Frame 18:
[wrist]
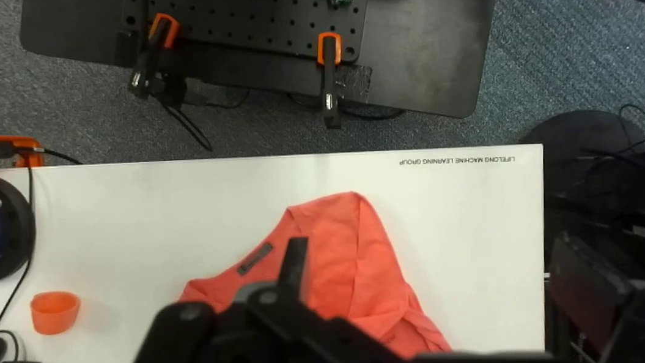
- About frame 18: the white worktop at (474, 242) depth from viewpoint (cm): 61.6
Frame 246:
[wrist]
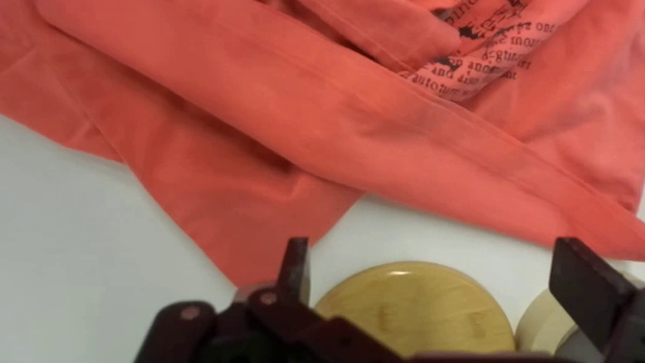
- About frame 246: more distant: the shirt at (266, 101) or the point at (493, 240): point at (493, 240)
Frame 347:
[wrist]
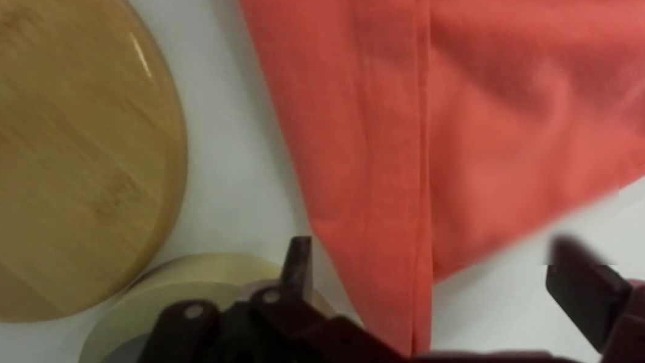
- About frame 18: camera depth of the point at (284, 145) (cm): 139.8
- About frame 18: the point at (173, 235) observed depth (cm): 66.4
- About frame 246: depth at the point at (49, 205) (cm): 29.8
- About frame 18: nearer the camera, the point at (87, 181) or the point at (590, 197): point at (87, 181)
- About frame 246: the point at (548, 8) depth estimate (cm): 24.6
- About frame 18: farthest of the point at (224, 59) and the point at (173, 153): point at (173, 153)
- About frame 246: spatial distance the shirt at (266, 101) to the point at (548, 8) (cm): 16.4
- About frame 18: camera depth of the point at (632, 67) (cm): 127.3
